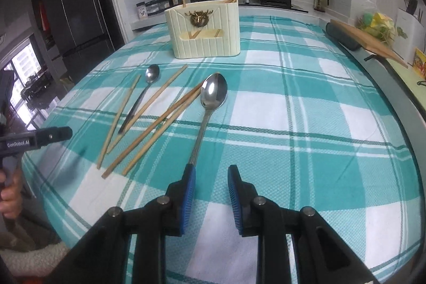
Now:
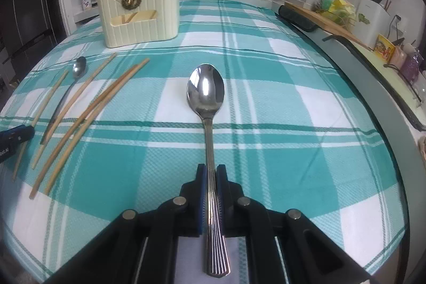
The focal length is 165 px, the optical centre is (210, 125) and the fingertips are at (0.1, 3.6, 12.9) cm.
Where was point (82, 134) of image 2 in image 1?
[164, 129]
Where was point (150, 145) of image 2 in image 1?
[227, 143]
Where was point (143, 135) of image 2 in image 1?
[222, 135]
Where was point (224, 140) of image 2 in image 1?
[283, 143]
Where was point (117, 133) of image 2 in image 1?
[198, 131]
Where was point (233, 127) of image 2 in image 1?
[290, 134]
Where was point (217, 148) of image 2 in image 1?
[278, 148]
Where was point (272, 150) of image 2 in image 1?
[318, 154]
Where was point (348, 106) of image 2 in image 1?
[383, 123]
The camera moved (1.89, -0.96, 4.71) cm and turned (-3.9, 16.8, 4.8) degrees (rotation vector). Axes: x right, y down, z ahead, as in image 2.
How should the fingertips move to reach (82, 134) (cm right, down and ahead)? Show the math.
Match in image 1: (164, 129)
Lens distortion: too large to triangulate
Estimated depth ≈ 13.4 cm
Right of the camera ≈ -13.5 cm
Down from the camera ≈ 1.0 cm
Offset = (right, down, depth) - fingertips = (-13.5, 1.0, 13.4) - (0.1, 3.6, 12.9) = (-13.6, -2.6, 0.5) cm
Between the fingers? no
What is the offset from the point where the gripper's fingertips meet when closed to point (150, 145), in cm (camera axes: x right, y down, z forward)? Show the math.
Match in image 1: (227, 143)
Lens distortion: too large to triangulate
Estimated depth ≈ 13.6 cm
Right of the camera ≈ -5.2 cm
Down from the camera ≈ 1.8 cm
Offset = (right, down, depth) - fingertips = (-5.2, 1.8, 13.6) - (0.1, 3.6, 12.9) = (-5.3, -1.8, 0.7) cm
Between the fingers? no
